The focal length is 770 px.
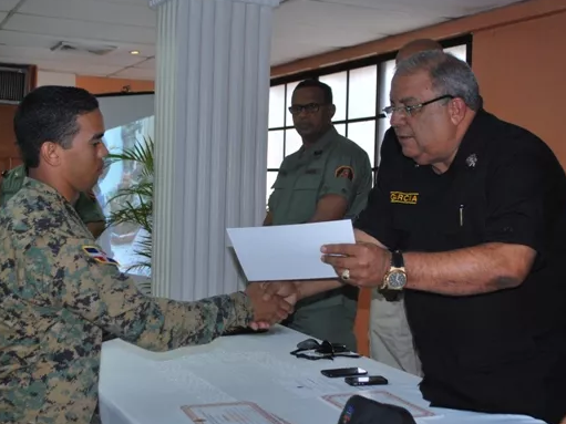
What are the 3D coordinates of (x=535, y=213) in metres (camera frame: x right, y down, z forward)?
(0.56, 0.00, 1.73)

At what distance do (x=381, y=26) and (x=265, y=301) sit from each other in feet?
11.0

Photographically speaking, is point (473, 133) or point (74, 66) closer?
point (473, 133)

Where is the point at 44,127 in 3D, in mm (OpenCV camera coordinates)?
(-511, -181, 1642)

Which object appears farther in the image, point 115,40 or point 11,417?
point 115,40

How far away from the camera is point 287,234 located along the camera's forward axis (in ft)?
6.05

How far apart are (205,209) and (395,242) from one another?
6.03 ft

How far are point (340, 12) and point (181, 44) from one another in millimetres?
1310

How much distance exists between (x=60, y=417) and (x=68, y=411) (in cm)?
2

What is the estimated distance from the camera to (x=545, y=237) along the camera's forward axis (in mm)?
1774

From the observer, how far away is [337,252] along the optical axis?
1776 mm

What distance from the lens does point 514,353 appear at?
5.74 feet

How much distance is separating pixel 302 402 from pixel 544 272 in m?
0.64

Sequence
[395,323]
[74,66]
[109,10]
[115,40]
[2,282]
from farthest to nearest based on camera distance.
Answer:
1. [74,66]
2. [115,40]
3. [109,10]
4. [395,323]
5. [2,282]

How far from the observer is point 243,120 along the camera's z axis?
12.8 feet

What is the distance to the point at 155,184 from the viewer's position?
155 inches

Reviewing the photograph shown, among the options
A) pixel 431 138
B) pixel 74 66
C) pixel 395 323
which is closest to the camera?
pixel 431 138

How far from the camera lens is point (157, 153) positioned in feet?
12.9

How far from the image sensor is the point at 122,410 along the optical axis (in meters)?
1.79

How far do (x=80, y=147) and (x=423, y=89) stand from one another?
2.70 feet

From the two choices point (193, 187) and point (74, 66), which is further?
point (74, 66)

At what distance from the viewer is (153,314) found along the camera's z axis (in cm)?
163

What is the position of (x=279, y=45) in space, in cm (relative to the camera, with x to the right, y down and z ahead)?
(-3, -127, 588)
